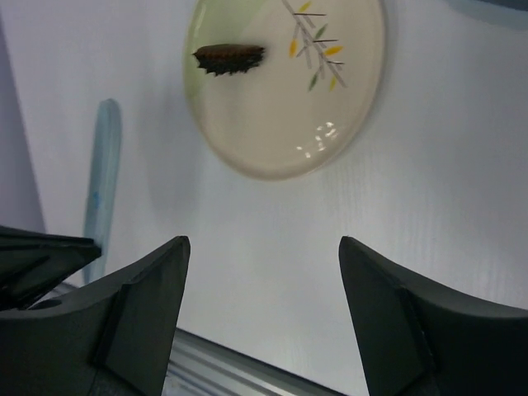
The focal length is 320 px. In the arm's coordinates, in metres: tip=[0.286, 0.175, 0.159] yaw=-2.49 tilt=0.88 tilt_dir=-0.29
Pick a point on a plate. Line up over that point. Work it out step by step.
Plate: pixel (275, 120)
Going straight down, the gripper lands at: (368, 196)
Error right in the picture ≈ -0.087 m
Error up in the picture ≈ 0.064 m
Picture right, in the arm's axes = (cos(yaw), sin(yaw)) = (cos(-2.49), sin(-2.49)) = (-0.795, -0.606)
Picture up, in the arm's axes = (-sin(yaw), cos(yaw)) = (0.606, -0.795)
Move = error right · picture right + error up · picture up = -0.087 · (-0.795, -0.606) + 0.064 · (0.606, -0.795) = (0.108, 0.002) m
New position = tip + move = (0.286, 0.175) + (0.108, 0.002) = (0.394, 0.177) m
Length of the move = √(0.108² + 0.002²) = 0.108 m
Already lined up (within 0.02 m)? 0.108 ≥ 0.02, so no
